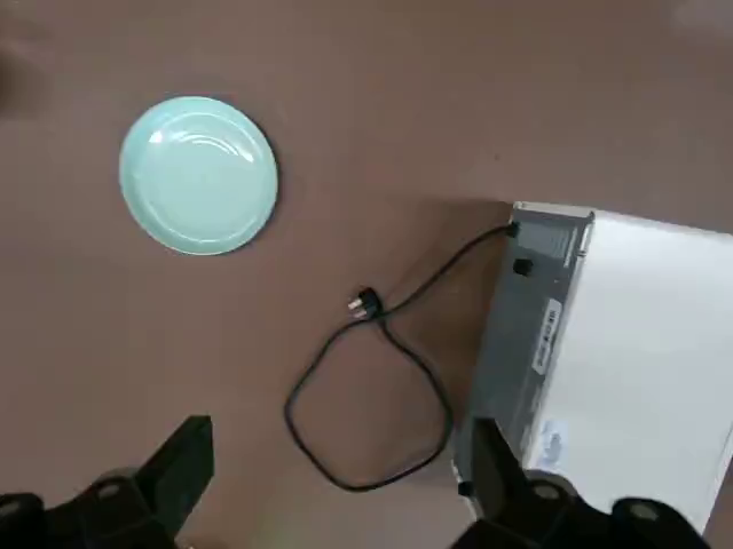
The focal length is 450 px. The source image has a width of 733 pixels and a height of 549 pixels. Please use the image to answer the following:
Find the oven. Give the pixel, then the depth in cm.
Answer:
[623, 343], 38.9 cm

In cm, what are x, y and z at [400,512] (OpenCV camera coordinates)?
(4.7, 34.2, 65.0)

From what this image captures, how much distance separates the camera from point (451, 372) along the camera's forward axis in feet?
2.00

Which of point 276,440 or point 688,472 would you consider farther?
point 276,440

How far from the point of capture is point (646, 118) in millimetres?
552

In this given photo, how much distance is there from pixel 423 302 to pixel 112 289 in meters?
0.40

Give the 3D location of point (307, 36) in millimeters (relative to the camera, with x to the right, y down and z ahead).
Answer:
(-72, -288, 519)

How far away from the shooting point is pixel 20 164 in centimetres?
53.6

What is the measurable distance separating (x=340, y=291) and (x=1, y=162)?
0.44 meters

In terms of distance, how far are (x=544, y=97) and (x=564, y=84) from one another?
0.03m

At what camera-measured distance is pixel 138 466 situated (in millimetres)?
622

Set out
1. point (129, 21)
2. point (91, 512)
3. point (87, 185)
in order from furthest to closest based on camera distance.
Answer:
1. point (87, 185)
2. point (129, 21)
3. point (91, 512)

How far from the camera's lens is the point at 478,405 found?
56.9cm

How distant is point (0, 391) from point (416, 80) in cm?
67.9

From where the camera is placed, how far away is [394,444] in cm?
62.8

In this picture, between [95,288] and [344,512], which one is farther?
[344,512]

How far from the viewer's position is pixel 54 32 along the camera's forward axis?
0.51 meters

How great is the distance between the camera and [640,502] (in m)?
0.09
